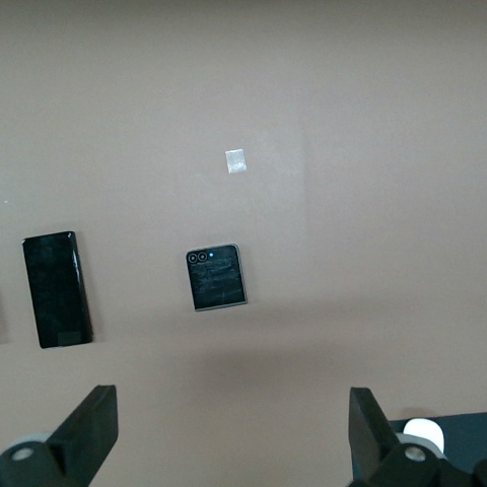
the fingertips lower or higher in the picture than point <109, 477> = Higher
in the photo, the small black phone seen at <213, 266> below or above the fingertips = Above
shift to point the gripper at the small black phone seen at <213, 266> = Left 2.1in; up 0.1in
